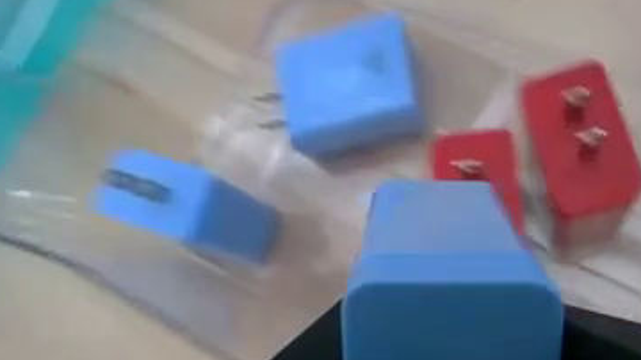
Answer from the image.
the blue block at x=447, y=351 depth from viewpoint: 6.9 cm
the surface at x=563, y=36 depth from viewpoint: 24.3 cm
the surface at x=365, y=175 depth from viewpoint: 25.8 cm
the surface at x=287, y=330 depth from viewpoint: 25.1 cm
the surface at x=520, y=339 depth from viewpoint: 6.8 cm
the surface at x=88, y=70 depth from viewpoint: 33.9 cm
